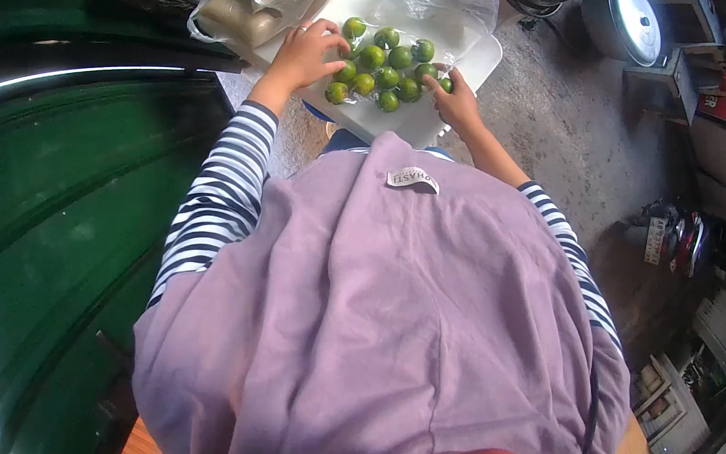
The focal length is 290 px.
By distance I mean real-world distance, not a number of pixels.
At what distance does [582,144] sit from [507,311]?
1750 mm

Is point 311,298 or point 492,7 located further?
point 492,7

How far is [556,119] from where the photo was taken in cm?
125.5

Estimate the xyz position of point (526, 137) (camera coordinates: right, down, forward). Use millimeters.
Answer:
(866, -469, 1291)

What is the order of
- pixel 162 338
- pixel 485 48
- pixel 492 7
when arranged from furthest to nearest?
pixel 485 48 > pixel 492 7 > pixel 162 338

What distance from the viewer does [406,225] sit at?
214 mm

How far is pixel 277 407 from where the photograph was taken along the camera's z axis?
0.122 meters

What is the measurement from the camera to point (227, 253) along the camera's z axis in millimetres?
220

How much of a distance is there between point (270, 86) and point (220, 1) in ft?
0.776

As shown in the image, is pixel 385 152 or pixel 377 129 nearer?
pixel 385 152

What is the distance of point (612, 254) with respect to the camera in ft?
5.415

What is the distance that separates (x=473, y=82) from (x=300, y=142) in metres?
0.961

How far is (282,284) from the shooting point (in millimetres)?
164

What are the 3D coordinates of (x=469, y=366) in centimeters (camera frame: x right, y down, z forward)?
(6.0, 7.7, 13.8)

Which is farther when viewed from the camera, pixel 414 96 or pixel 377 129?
pixel 377 129

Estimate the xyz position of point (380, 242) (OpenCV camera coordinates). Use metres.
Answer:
(0.012, 0.011, 0.204)

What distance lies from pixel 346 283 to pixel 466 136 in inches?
13.65

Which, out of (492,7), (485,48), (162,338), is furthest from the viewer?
(485,48)

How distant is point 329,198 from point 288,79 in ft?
0.817

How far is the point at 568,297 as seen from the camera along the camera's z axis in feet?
0.579

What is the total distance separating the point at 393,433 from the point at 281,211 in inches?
6.65

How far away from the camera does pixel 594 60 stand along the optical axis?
1.065 m

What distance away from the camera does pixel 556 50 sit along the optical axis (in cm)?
108.7
